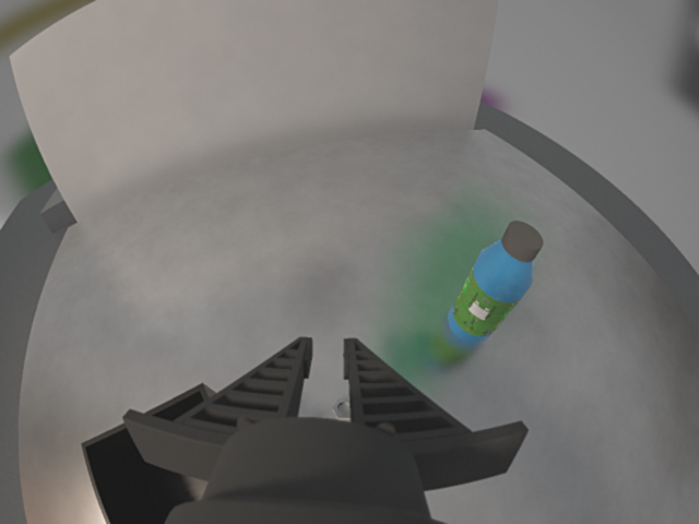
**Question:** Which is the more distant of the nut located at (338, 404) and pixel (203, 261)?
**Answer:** pixel (203, 261)

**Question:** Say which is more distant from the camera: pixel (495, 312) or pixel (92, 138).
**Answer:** pixel (92, 138)

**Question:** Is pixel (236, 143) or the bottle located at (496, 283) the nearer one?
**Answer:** bottle located at (496, 283)

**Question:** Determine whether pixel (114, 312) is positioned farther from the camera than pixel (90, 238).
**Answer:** No.

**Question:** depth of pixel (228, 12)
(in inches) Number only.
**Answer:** 11.7

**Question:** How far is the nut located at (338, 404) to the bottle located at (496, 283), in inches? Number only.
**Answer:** 6.0

